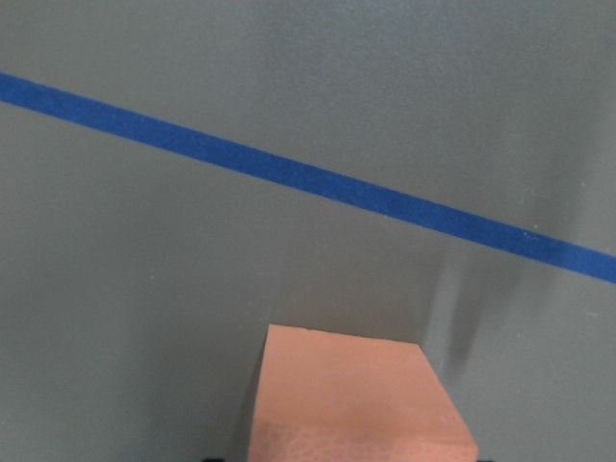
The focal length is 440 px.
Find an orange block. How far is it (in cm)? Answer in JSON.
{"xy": [341, 398], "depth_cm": 13.2}
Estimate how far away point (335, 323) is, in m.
0.176
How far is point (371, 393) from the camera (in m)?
0.137
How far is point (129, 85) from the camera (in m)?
0.158
